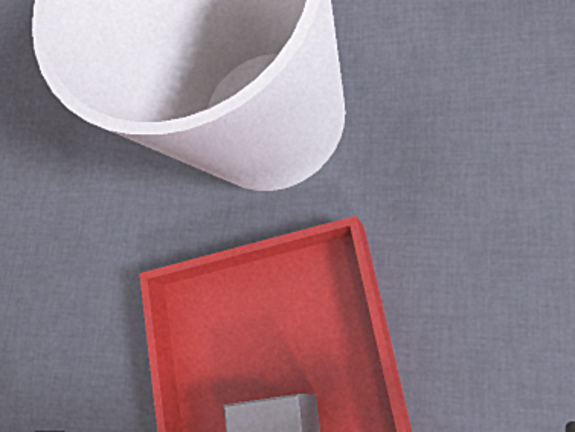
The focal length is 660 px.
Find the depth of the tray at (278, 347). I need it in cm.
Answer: 20.4 centimetres
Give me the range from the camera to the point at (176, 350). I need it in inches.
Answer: 8.4 inches
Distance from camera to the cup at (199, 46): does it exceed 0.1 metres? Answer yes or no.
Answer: yes
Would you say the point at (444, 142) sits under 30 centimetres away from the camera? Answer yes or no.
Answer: yes
